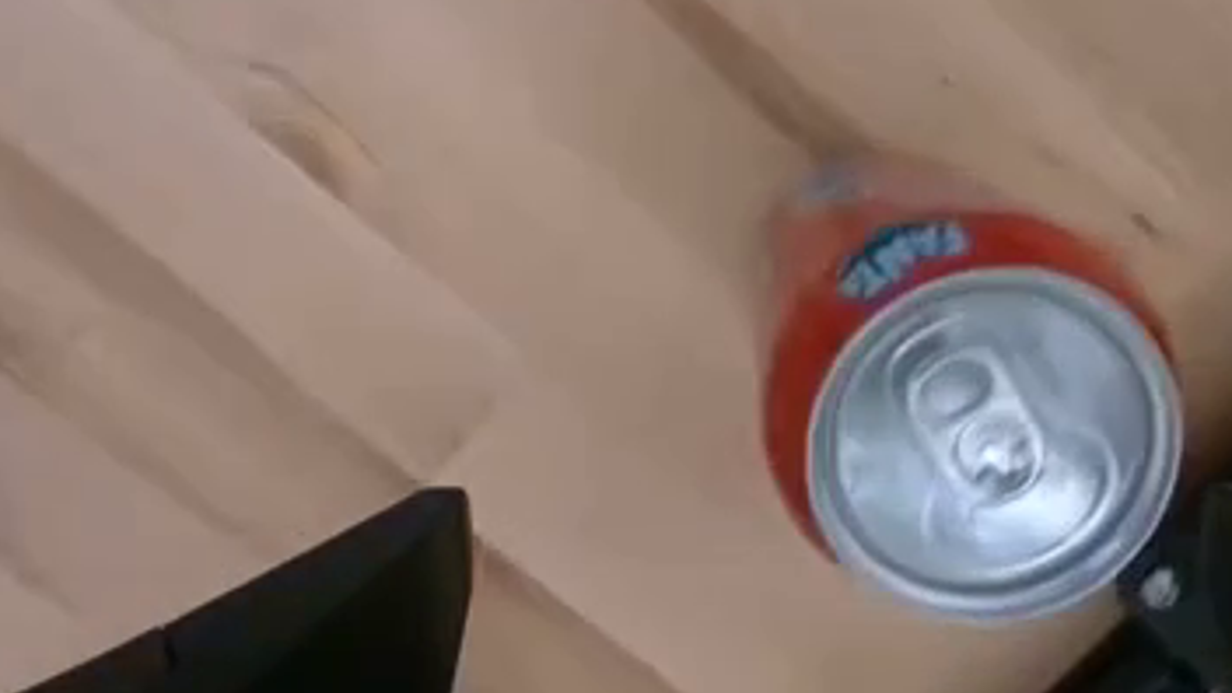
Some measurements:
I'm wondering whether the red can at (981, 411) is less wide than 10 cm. yes
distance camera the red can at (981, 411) Approximately 156 mm.
